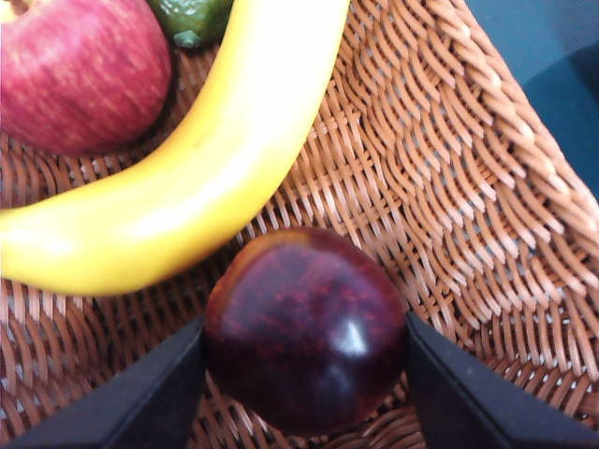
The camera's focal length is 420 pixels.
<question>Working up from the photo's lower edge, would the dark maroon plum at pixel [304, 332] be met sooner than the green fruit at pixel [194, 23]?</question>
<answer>yes</answer>
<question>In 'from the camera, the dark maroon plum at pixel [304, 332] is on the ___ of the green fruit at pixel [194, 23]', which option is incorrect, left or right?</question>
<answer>left</answer>
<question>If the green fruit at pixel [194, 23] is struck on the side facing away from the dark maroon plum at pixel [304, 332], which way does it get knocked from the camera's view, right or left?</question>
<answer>right</answer>
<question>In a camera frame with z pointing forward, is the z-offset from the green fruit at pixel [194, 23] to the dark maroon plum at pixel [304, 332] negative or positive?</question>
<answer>negative</answer>
